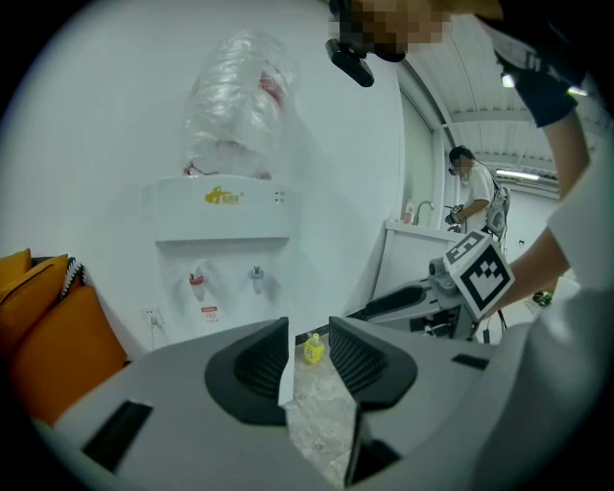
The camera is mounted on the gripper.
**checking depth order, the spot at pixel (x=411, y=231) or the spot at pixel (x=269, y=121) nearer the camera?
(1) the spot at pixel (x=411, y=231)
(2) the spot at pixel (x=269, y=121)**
(2) the spot at pixel (x=269, y=121)

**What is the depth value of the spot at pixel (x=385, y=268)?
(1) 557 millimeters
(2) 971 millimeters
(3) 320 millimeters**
(2) 971 millimeters

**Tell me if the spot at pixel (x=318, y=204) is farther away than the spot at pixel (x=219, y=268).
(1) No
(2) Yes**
(2) Yes

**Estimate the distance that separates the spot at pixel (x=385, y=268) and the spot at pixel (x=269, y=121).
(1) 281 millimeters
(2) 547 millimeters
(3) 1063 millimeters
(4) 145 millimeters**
(3) 1063 millimeters

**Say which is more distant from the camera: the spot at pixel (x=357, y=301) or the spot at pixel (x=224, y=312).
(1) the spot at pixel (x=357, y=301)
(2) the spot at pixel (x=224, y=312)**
(1) the spot at pixel (x=357, y=301)

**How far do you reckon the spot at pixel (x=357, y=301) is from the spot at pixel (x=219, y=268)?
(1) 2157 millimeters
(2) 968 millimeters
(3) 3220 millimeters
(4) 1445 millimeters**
(2) 968 millimeters

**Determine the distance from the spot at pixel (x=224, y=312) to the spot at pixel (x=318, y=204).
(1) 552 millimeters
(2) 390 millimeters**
(1) 552 millimeters

